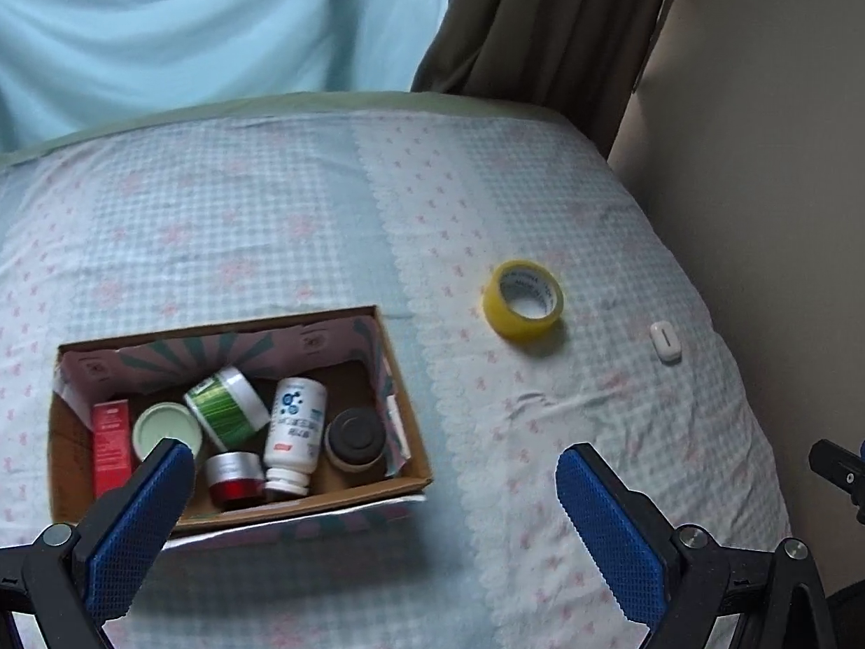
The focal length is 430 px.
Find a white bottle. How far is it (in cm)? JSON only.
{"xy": [293, 442], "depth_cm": 36.6}
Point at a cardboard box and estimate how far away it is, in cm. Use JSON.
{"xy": [343, 350], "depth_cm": 43.7}
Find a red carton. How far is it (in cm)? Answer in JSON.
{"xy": [110, 416], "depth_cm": 35.2}
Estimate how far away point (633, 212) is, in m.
0.677
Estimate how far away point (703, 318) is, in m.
0.554
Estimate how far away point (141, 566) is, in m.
0.075
